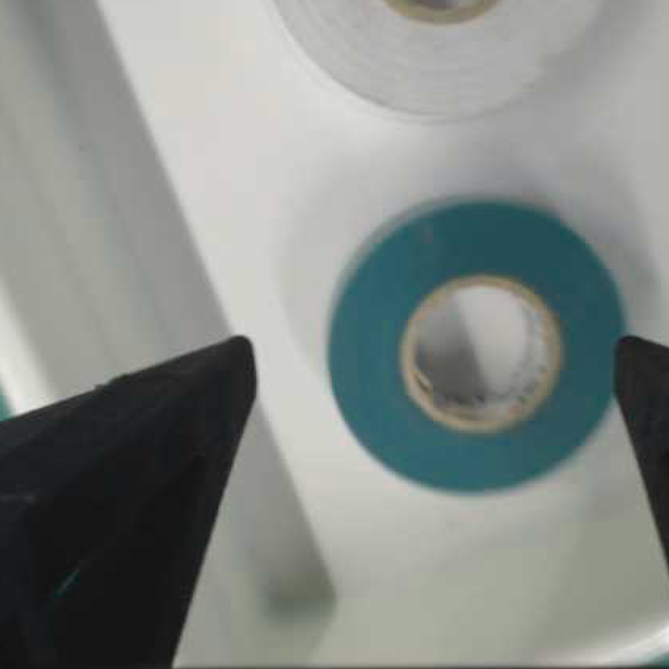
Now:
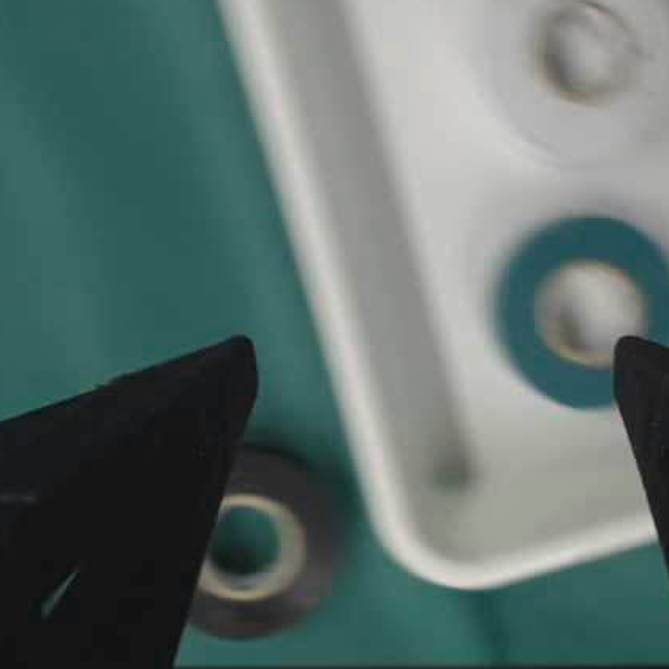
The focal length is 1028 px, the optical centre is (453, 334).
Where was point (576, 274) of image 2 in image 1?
[465, 296]
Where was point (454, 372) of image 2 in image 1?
[292, 455]
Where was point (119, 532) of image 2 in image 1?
on the gripper
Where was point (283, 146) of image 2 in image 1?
out of view
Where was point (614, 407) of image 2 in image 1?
[542, 476]
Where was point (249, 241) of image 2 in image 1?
out of view
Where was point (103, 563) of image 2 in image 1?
on the gripper
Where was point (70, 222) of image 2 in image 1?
out of view
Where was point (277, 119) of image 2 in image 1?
out of view
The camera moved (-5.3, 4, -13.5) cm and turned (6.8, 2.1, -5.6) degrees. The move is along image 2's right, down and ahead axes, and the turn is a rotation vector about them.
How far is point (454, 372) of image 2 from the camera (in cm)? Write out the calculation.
Same point in image 1: (292, 455)
Lens distortion: small
Without the rotation = (292, 455) rotated by (-6.8, -2.1, 5.6) degrees = (232, 563)
Parallax in x = 232 - 454 = -222 px
Pixels from centre = 232 - 453 = -221 px
Depth = (focal length * move right - pixels from centre * move ahead) / parallax = (1028 * (-5.3) - (-221) * (-13.5)) / (-222) = (-5448.4 - 2983.5) / (-222) = -8431.9 / (-222) = 38.0 cm
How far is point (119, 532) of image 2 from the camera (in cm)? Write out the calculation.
Same point in image 1: it moves with the camera, so can't triangulate
Depth by eye ≈ 10.9 cm
